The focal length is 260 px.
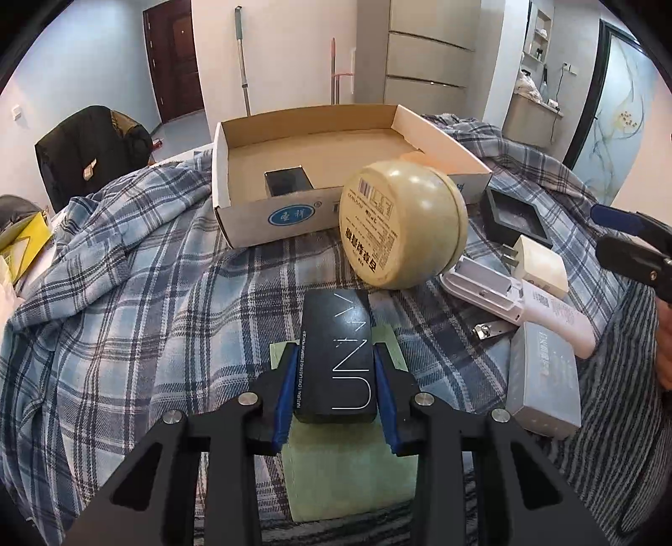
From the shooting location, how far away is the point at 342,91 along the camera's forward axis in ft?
4.304

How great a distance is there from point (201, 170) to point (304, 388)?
26.3 cm

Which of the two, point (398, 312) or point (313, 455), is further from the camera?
point (398, 312)

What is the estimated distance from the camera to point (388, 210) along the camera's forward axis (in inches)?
4.49

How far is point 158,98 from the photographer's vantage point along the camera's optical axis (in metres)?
2.446

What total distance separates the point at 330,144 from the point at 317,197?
0.161 m

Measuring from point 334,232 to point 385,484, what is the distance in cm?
16.5

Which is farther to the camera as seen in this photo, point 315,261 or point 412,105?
point 412,105

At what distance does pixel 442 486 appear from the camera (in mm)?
43

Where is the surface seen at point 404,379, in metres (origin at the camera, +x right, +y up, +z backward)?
(0.026, -0.036, -0.091)

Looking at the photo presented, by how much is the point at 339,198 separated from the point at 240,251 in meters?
0.079

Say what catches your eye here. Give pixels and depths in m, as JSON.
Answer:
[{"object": "box", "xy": [251, 226], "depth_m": 0.161}, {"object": "black case", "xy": [337, 358], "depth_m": 0.110}]

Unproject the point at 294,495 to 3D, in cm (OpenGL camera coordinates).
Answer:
(-1.8, -9.4, -8.4)

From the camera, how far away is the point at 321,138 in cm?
28.4

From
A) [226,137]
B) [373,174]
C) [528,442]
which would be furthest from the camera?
[226,137]

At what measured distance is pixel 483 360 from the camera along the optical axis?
12.9 centimetres

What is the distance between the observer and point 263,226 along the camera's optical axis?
0.165 metres

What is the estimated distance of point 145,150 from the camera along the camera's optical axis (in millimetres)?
891
